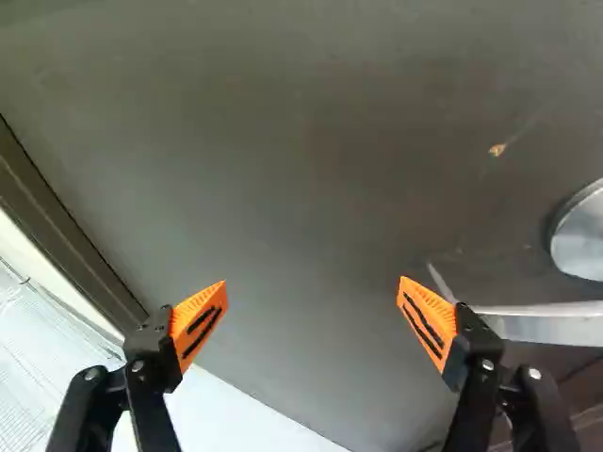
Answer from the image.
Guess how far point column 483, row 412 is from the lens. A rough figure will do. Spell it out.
eight centimetres

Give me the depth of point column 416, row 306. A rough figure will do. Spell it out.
fifteen centimetres

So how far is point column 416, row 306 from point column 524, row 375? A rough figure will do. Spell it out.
six centimetres

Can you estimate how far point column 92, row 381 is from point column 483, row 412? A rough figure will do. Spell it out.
sixteen centimetres

